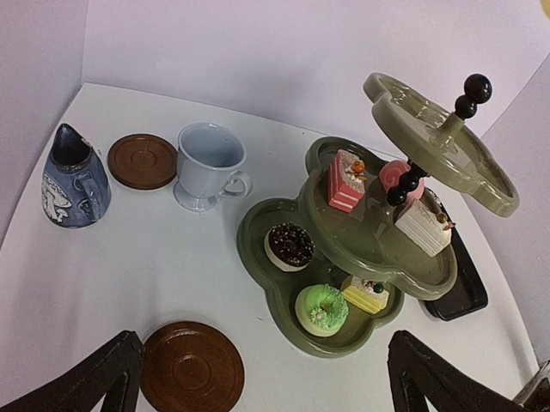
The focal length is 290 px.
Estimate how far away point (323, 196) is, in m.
0.305
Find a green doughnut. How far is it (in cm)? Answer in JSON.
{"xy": [321, 309], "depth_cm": 32.6}
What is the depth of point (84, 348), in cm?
22.7
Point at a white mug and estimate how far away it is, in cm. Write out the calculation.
Location: (210, 154)
Edges: (212, 124), (212, 207)
Apparent size = 207 - 124 = 83 px
Physical size ≈ 11.4 cm
Distance = focal length × physical size / apparent size = 290 × 11.4 / 83 = 39.8 cm
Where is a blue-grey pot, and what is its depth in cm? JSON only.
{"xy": [75, 184], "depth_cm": 26.6}
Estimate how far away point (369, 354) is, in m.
0.347
